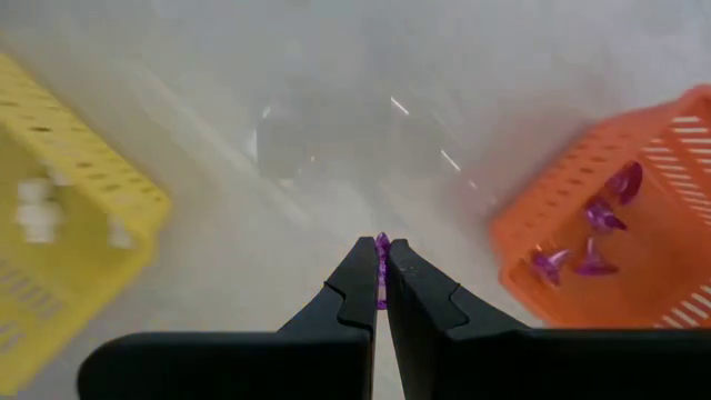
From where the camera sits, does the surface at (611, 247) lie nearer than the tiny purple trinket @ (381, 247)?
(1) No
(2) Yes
(1) No
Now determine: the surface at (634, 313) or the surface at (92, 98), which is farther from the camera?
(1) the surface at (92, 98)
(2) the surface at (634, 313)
(2) the surface at (634, 313)
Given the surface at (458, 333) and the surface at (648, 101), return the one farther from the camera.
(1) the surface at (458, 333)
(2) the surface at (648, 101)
(2) the surface at (648, 101)
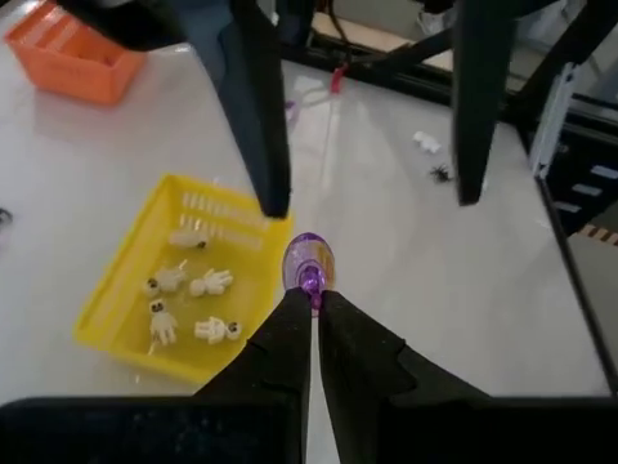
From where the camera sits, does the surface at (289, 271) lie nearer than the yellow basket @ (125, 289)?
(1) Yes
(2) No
(1) Yes
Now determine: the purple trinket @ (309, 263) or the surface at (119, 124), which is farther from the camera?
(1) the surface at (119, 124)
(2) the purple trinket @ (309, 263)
(1) the surface at (119, 124)
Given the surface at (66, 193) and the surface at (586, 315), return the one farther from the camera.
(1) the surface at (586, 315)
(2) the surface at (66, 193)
(1) the surface at (586, 315)
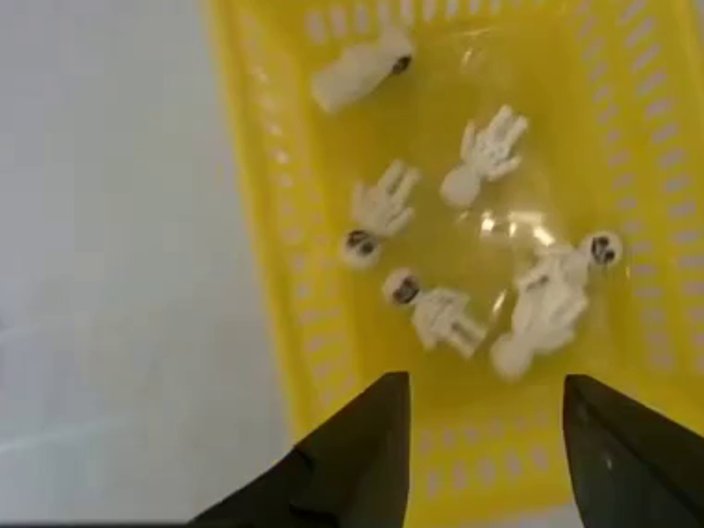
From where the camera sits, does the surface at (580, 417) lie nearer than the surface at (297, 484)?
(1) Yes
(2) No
(2) No
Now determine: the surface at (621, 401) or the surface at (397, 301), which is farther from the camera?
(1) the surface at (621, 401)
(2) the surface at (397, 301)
(2) the surface at (397, 301)
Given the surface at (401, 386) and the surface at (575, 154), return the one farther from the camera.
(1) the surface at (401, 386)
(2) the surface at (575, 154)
(2) the surface at (575, 154)
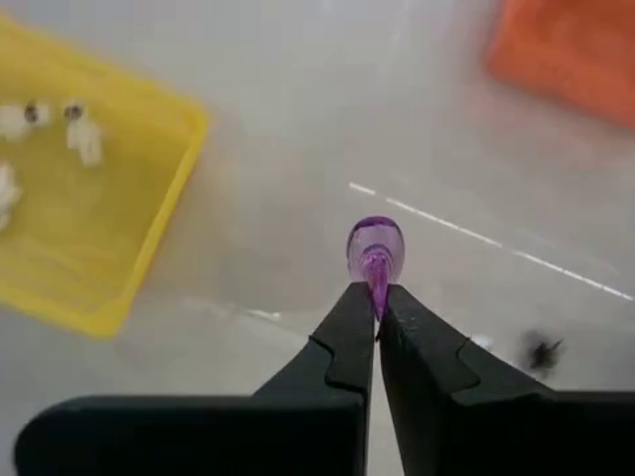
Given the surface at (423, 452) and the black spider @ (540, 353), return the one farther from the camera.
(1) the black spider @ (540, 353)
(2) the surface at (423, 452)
(1) the black spider @ (540, 353)
